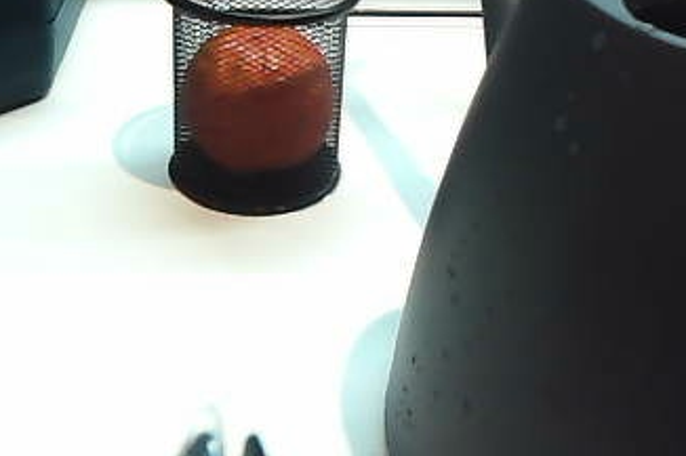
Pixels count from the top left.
> Moving your eyes downward from the top of the picture, which do you hit first: the kettle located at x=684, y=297 or the orange ball?
The orange ball.
> Suppose the kettle moved straight down the image without any sideways drift. Would it end up in the left half of the frame?
No.
> Would you be wrong to say the kettle is in neither the centre nor the left of the picture?
No.
> Reading the photo as a north-up map, which of the orange ball or the kettle would you reach first when walking in from its southern edge?
The kettle.
> Would the orange ball need a longer hook than the kettle to pull it in to the camera?
Yes.
> If a fog effect that thickens with distance were added to this image, which of the kettle or the orange ball would look more washed out?
The orange ball.
